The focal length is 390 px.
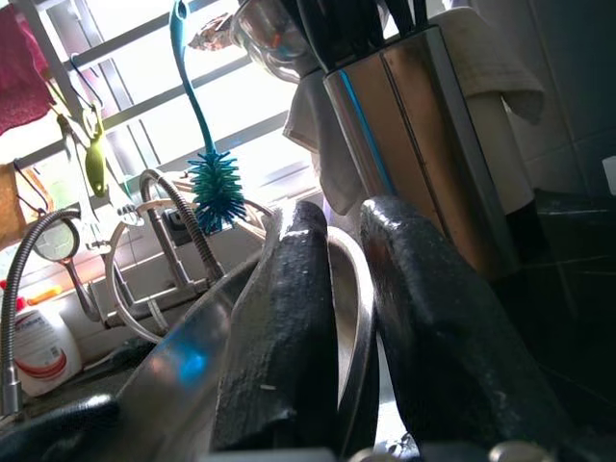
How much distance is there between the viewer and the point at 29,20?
0.534 meters

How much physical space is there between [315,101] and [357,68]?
10.8 cm

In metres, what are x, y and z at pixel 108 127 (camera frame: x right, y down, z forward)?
(-0.308, -0.152, 0.601)

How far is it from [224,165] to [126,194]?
0.227 metres

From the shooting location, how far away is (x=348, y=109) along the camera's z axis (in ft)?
1.032

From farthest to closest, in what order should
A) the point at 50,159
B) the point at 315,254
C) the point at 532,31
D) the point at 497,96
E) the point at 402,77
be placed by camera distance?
the point at 50,159 → the point at 532,31 → the point at 497,96 → the point at 402,77 → the point at 315,254

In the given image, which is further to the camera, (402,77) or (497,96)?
(497,96)

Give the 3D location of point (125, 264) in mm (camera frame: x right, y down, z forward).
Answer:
(-278, 62, 596)

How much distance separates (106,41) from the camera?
22.81 inches

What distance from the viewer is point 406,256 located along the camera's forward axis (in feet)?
0.219

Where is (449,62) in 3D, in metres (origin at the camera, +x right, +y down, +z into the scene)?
(0.110, -0.123, 0.289)

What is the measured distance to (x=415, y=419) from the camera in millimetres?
66

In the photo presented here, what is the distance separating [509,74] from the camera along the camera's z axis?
370mm

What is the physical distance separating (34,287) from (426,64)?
0.645 meters

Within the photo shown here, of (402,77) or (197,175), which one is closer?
(402,77)

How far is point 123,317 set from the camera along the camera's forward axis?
0.555 metres

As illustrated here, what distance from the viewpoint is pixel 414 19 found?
0.305m

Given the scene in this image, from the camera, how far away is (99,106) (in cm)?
58.1

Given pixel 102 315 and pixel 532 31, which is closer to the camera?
pixel 532 31

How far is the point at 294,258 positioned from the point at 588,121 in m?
0.575

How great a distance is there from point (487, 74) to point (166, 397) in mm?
385

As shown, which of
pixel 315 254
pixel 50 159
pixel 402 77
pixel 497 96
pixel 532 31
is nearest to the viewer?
pixel 315 254

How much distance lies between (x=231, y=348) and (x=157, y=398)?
0.591 ft
